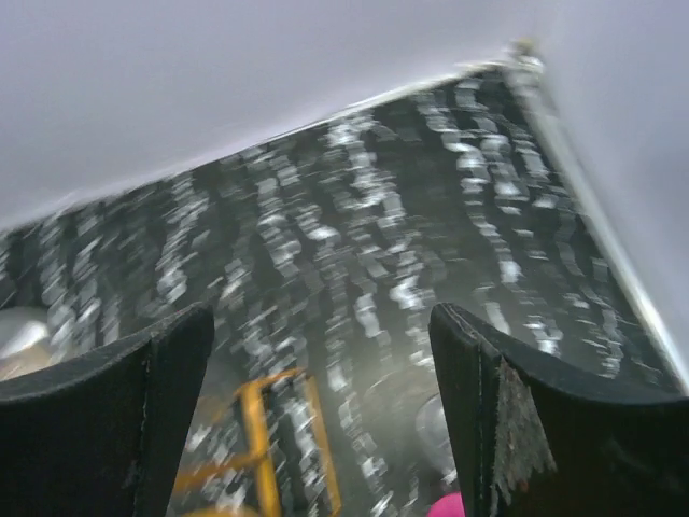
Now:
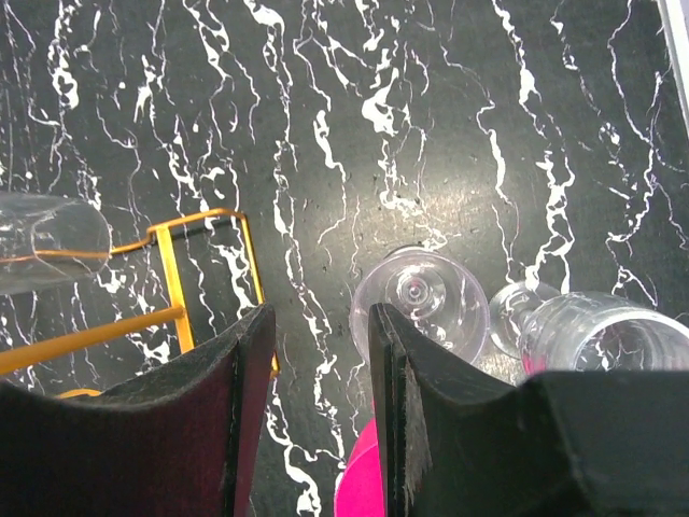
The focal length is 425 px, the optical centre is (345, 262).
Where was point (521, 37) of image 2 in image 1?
[505, 240]
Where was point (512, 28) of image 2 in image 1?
[497, 234]
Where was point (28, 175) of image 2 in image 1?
hidden
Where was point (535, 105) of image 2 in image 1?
[523, 283]
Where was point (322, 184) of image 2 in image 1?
[372, 347]
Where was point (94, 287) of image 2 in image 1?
hidden
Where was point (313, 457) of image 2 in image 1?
out of view
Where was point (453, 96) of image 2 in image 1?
[464, 280]
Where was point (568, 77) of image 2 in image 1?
[543, 264]
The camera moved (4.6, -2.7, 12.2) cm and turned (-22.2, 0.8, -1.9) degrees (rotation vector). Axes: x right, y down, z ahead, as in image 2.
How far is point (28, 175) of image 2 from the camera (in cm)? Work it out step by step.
Same point in image 1: hidden, so can't triangulate
Depth by eye: about 42.9 cm
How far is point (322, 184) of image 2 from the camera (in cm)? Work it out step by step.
Same point in image 1: (372, 347)
Lens distortion: small
With the camera's turn undone = (372, 347) rotated by (22.2, -0.8, 1.9) degrees = (366, 181)
Disparity in x = 366 - 322 = 44 px
Pixels from centre = 366 - 345 = 21 px
Depth = (focal length * move right - pixels from centre * move ahead) / disparity = (425 * 4.6 - 21 * 12.2) / 44 = (1955 - 256.2) / 44 = 1698.8 / 44 = 38.6 cm
